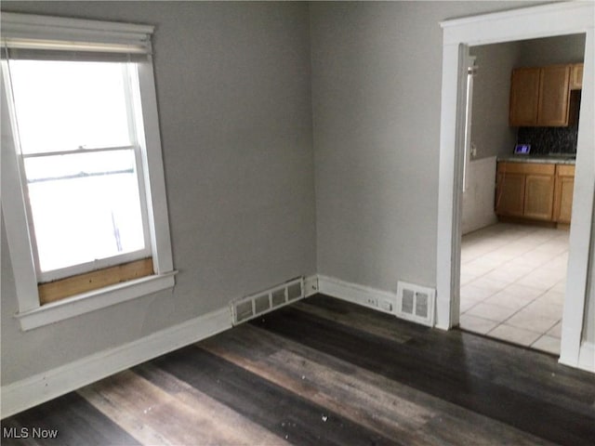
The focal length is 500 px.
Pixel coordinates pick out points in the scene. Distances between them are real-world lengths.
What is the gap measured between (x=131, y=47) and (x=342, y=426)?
241 centimetres

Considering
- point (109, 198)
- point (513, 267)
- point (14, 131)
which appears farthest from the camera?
point (513, 267)

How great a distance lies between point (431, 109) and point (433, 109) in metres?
0.02

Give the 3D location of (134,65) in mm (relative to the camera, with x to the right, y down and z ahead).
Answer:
(-969, -936, 2992)

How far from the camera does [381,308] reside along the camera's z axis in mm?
3963

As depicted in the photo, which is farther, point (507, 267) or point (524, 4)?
point (507, 267)

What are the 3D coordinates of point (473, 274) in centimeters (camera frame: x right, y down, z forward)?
(166, 49, 475)

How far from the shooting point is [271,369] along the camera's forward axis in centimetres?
314

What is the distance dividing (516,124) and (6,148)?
6042mm

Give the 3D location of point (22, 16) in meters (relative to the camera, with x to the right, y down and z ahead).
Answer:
(-1.37, -1.03, 2.51)

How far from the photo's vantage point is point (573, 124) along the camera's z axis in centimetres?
635

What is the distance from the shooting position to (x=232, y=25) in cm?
346

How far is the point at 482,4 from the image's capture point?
10.00 feet

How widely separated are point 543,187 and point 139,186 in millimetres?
5066

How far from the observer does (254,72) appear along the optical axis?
11.9 feet

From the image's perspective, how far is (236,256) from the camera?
3.72 metres

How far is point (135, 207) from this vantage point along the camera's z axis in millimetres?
3182

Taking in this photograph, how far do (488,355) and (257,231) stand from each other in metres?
1.82

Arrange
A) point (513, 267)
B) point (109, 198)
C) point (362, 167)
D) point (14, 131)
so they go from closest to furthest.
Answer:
point (14, 131) < point (109, 198) < point (362, 167) < point (513, 267)

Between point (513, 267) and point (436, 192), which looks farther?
point (513, 267)

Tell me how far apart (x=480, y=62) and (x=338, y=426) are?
4890 millimetres

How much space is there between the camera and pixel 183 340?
348 centimetres

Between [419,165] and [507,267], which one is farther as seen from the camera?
[507,267]
